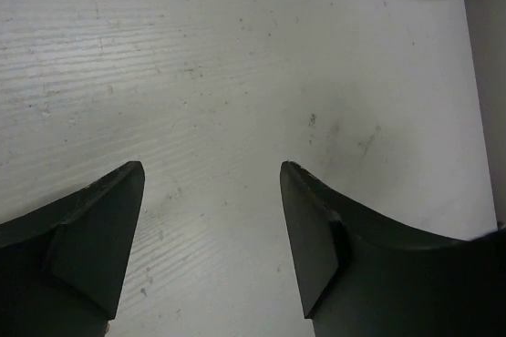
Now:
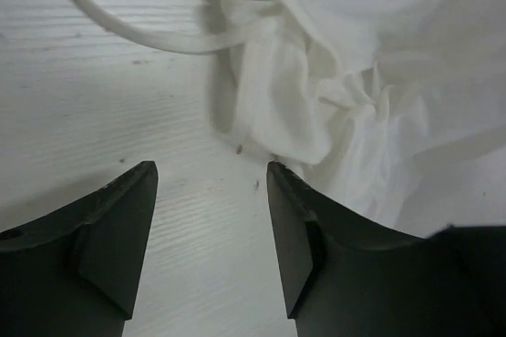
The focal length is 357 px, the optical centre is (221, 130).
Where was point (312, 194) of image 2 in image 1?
on the gripper
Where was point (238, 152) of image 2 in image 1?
hidden
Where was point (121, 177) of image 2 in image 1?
on the gripper
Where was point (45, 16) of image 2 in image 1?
out of view
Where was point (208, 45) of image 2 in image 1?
hidden
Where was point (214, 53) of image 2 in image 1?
hidden
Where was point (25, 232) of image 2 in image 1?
on the gripper
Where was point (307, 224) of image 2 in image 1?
on the gripper
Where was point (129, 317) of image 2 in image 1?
on the gripper
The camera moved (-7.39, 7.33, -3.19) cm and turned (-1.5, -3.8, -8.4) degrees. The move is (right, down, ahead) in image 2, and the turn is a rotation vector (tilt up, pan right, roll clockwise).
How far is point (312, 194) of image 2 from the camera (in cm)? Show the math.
Same point in image 1: it moves with the camera, so can't triangulate
Depth ≈ 10.3 cm
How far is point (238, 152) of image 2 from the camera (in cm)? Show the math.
Same point in image 1: hidden, so can't triangulate
Depth ≈ 21.5 cm
